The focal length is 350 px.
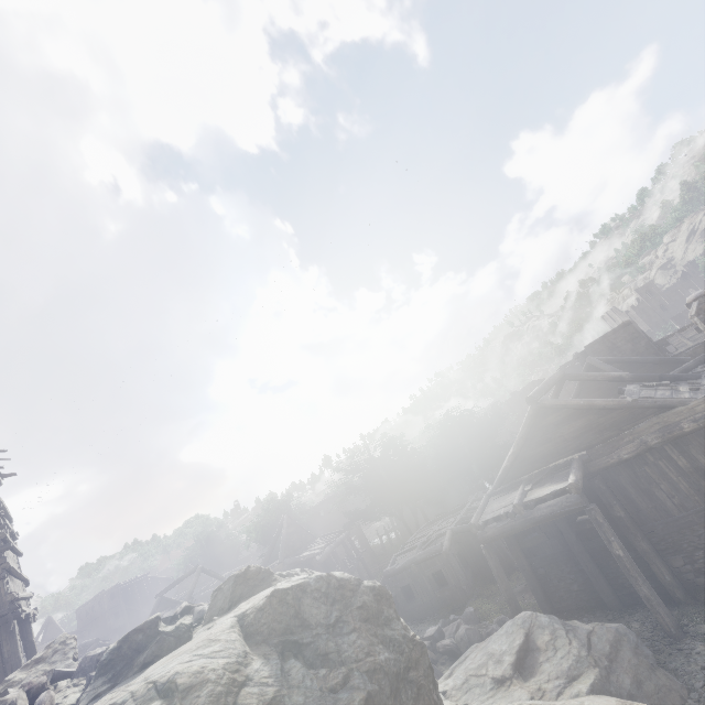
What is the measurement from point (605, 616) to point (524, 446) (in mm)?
6278

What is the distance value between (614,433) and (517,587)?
35.1ft

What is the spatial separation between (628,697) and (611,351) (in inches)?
1161

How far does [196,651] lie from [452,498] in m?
44.8

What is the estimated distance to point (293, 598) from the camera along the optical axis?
20.8ft

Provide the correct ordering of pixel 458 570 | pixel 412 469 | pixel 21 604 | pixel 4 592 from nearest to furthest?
pixel 4 592
pixel 21 604
pixel 458 570
pixel 412 469

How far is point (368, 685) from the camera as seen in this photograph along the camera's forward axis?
530 cm

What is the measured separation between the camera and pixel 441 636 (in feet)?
47.8

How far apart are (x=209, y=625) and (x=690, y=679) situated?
11.9m

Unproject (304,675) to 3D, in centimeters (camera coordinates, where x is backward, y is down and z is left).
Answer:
(-508, 466, 69)

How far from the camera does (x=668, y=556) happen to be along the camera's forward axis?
477 inches

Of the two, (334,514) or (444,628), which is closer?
(444,628)

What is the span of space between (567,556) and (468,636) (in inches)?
197

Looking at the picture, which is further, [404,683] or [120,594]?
[120,594]

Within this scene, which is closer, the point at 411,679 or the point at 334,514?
the point at 411,679

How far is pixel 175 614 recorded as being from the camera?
29.4ft

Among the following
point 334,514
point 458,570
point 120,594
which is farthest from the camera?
point 120,594

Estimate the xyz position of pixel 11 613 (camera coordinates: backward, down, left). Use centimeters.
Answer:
(-1093, 808, 1057)

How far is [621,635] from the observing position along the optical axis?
33.2ft

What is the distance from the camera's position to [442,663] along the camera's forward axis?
1334 centimetres

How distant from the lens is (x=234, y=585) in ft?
24.4

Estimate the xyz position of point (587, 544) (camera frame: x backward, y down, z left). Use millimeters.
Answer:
(-13680, 7460, -9127)

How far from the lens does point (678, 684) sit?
8.74 m
